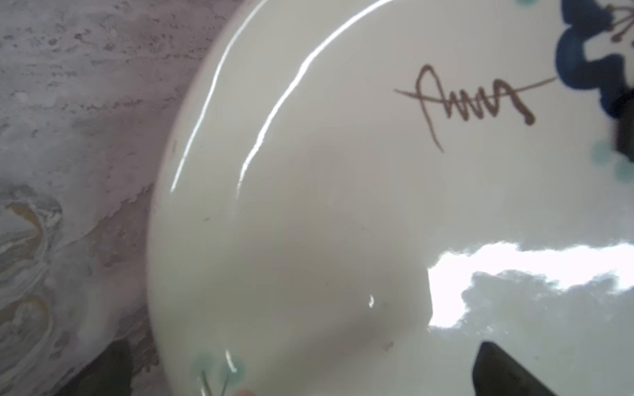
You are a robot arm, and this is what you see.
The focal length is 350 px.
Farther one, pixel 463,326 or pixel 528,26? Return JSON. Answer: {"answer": "pixel 463,326"}
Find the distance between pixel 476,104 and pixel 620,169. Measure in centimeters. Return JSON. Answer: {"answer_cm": 5}
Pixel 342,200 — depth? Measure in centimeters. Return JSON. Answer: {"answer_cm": 11}
